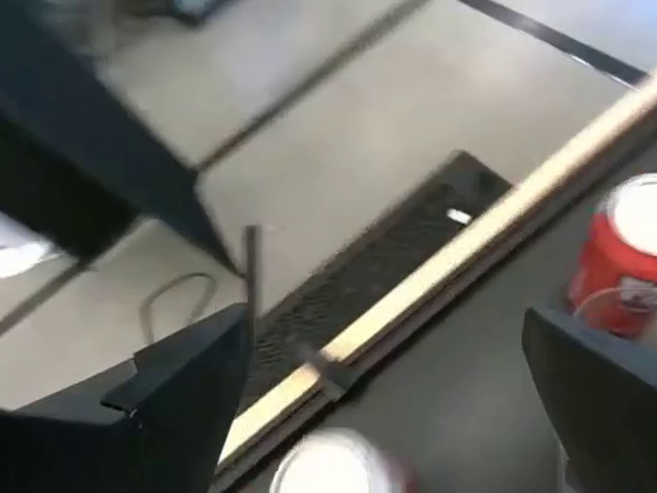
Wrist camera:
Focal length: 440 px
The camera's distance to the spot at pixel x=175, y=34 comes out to 219cm.
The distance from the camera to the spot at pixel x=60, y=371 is 150cm.
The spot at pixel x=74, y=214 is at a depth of 148cm.
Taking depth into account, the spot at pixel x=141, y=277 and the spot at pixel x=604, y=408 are 166cm apart.
